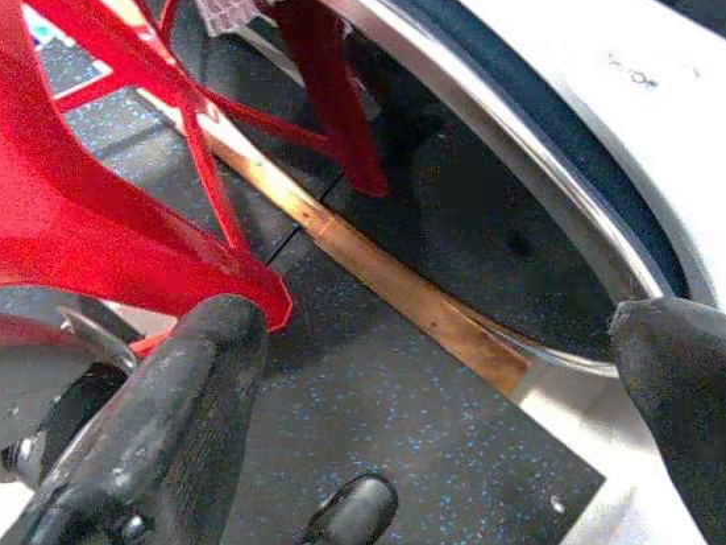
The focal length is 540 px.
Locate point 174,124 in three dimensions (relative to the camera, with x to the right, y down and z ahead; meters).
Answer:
(-0.263, -0.206, 0.738)

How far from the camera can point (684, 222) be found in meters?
0.199

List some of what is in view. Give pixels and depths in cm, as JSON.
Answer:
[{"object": "floor", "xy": [382, 389], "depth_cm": 65.3}]

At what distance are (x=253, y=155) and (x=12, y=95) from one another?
0.470 metres

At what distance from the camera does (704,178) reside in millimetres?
171

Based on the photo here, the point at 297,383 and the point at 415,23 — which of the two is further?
the point at 297,383

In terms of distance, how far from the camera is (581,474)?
0.627 metres

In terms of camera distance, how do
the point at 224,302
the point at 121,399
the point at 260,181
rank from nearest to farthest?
the point at 121,399, the point at 224,302, the point at 260,181

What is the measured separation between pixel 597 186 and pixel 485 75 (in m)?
0.056

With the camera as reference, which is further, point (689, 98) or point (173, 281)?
point (173, 281)

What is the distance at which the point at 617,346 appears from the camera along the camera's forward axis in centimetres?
10.0

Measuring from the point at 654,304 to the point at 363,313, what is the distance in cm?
58.5

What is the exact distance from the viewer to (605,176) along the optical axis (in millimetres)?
193

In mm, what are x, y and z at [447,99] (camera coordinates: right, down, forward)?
(33, -67, 206)

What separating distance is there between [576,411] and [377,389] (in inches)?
12.70

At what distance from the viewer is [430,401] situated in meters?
0.647

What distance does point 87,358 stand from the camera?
31.9cm

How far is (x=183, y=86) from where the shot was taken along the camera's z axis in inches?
24.34
